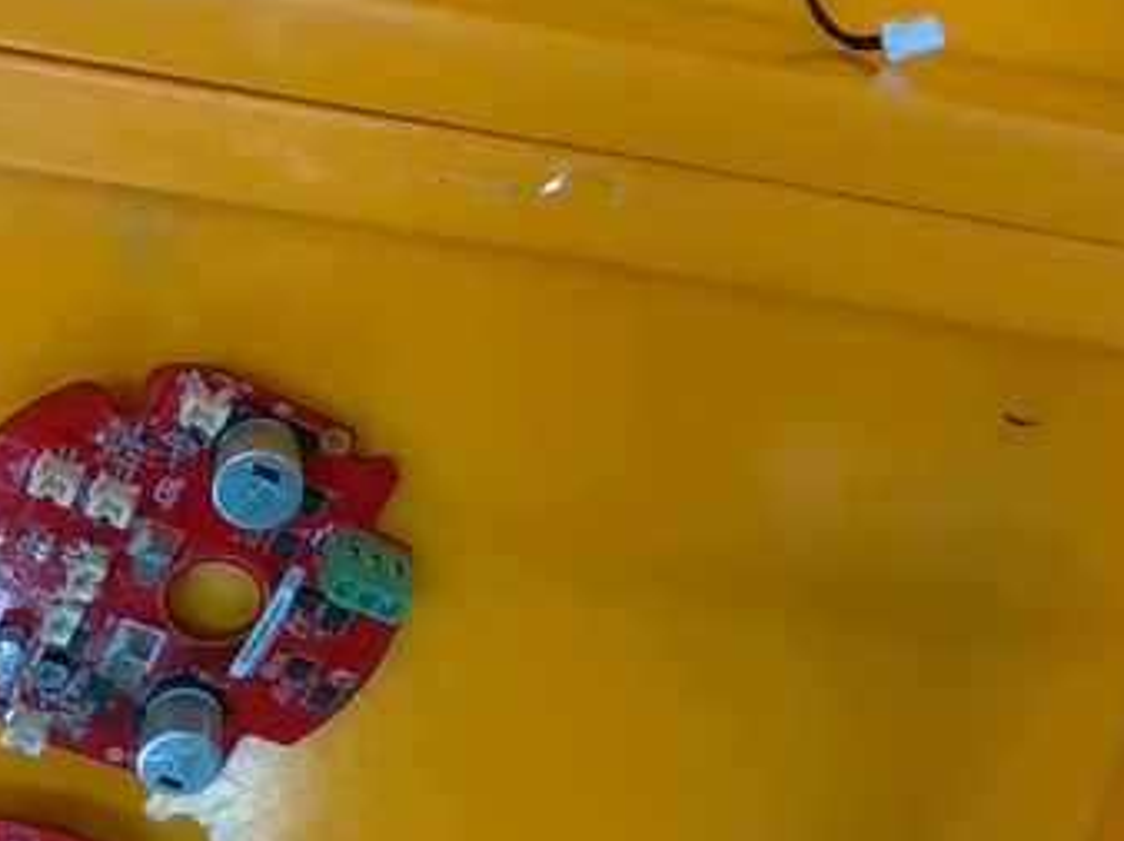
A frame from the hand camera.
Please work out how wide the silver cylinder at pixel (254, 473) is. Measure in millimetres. around 15 mm
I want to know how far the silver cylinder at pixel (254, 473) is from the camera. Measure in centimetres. around 23.3 cm
